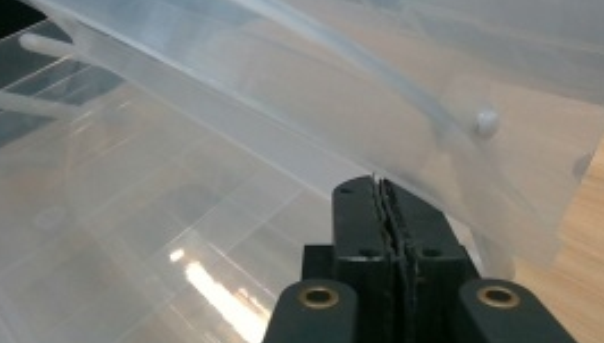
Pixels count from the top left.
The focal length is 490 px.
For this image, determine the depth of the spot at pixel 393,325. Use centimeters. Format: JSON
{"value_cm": 8.4}
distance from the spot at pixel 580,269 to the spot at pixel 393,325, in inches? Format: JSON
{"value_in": 11.0}
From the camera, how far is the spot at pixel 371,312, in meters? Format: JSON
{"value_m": 0.083}
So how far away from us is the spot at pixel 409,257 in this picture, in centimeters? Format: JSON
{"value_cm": 8.4}
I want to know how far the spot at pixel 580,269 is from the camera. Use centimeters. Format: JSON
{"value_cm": 30.5}
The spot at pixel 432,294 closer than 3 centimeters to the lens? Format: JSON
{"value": false}
